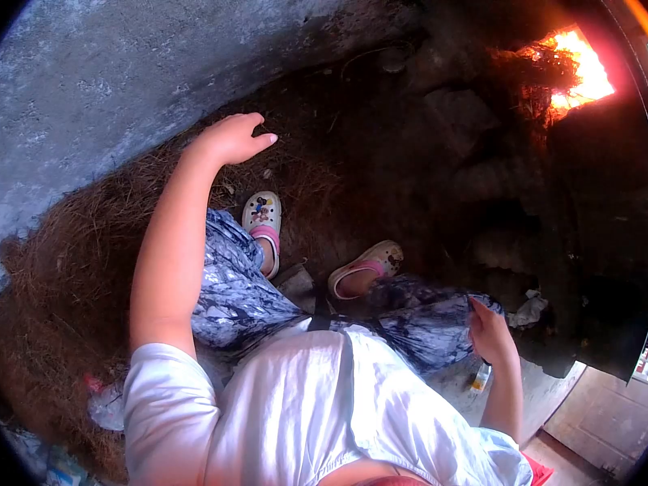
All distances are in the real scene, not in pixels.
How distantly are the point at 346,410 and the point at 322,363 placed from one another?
0.194 ft

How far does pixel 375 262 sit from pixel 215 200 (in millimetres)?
518

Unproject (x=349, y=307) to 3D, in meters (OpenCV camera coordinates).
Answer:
(0.080, 0.204, 0.759)

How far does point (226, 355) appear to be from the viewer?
376 mm

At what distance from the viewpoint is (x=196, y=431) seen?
5.20 inches

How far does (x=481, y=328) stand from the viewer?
32.4 centimetres

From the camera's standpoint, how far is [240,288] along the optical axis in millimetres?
355

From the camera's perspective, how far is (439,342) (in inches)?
17.60

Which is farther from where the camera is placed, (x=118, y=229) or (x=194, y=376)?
(x=118, y=229)

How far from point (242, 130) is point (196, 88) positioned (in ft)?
1.46

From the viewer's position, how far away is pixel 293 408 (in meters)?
0.18

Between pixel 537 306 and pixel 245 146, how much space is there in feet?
3.37

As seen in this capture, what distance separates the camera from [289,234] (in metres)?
0.76

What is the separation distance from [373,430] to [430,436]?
0.07 metres

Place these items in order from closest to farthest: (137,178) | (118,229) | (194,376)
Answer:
(194,376) → (118,229) → (137,178)

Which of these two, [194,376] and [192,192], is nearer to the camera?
[194,376]

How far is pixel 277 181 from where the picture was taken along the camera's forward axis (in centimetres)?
71.5

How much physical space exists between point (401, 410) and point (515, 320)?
80.6 cm

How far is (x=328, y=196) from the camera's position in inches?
27.41

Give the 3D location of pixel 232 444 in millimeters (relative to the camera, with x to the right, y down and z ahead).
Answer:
(-73, 158, 137)

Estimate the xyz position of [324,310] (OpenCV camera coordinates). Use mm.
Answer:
(0, 126, 454)

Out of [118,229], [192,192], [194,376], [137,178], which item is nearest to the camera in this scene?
[194,376]
